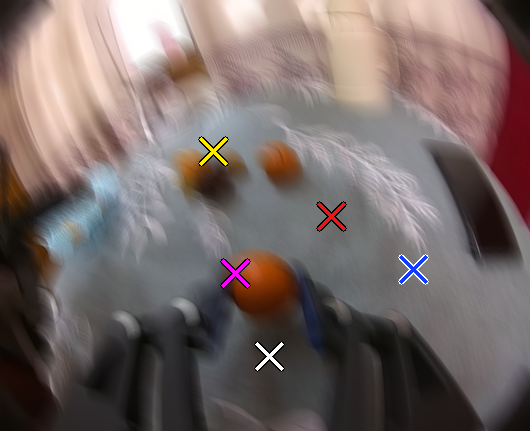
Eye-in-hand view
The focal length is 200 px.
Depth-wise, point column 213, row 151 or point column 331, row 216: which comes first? point column 331, row 216
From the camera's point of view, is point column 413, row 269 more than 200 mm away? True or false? False.
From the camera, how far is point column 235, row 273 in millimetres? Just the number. 103
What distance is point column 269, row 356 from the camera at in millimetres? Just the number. 106
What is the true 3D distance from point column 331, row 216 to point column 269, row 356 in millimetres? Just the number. 122
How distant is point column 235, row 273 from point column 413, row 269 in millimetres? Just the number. 125
